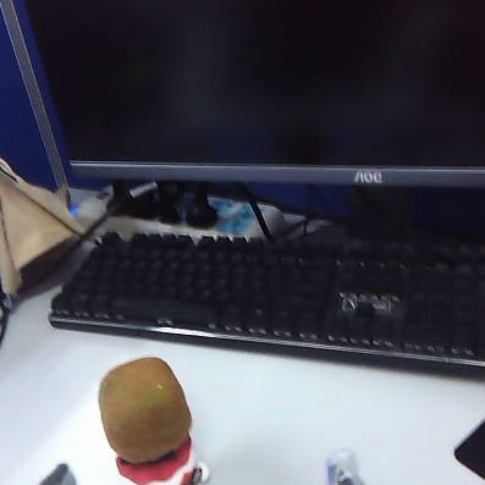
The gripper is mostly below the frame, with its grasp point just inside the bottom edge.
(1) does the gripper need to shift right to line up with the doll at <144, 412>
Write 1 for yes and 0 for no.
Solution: 0
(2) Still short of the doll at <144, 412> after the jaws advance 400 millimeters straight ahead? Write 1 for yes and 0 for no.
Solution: 0
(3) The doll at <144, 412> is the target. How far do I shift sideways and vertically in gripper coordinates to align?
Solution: left 60 millimeters / down 179 millimeters
